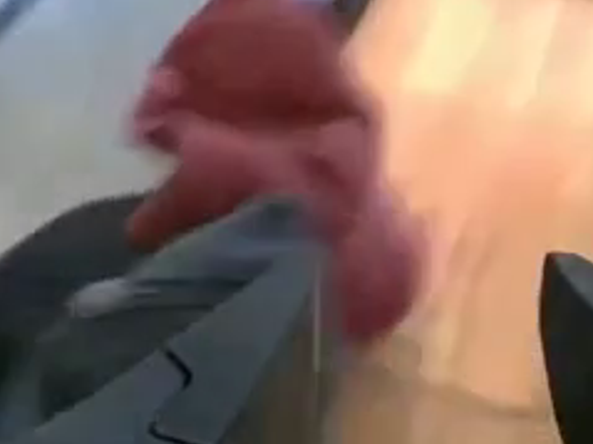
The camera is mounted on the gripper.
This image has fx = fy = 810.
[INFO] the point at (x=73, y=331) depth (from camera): 11.0 inches
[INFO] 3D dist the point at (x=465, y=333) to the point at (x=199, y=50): 8.6 inches
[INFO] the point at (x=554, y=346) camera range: 3.8 inches
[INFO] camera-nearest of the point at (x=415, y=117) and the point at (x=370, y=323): the point at (x=370, y=323)
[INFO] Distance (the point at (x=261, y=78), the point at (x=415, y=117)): 7.4 inches
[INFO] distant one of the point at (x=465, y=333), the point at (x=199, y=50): the point at (x=465, y=333)
